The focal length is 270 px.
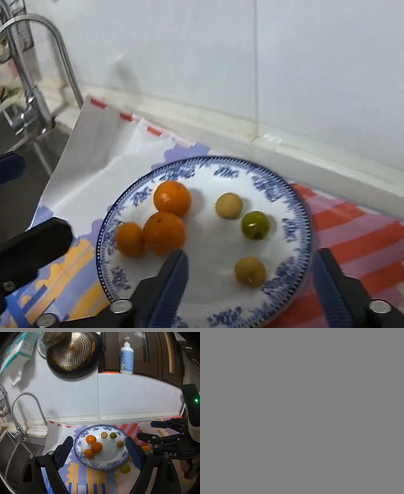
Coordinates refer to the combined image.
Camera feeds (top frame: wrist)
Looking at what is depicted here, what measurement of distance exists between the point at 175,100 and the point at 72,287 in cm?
26.8

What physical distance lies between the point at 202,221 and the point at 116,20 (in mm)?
303

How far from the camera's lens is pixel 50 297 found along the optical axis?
0.764 ft

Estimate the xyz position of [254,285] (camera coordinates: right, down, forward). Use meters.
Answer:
(0.041, 0.100, 0.205)

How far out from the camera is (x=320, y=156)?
0.267 metres

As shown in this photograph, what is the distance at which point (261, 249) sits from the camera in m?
0.241

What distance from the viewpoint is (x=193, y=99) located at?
0.345 metres

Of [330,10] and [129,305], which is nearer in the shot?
[129,305]

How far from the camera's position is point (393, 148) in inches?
8.18

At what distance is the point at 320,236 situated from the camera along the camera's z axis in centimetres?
24.2

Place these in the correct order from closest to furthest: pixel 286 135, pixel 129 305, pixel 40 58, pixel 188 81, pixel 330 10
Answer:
1. pixel 129 305
2. pixel 330 10
3. pixel 286 135
4. pixel 188 81
5. pixel 40 58

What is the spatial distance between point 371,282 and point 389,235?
0.058 metres

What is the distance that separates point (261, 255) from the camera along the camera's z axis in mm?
235

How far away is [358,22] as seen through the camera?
6.56 inches

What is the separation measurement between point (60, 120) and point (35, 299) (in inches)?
16.63

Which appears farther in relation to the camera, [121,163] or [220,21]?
[121,163]

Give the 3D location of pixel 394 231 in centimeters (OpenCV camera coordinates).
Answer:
(19.3, 6.8, 21.9)
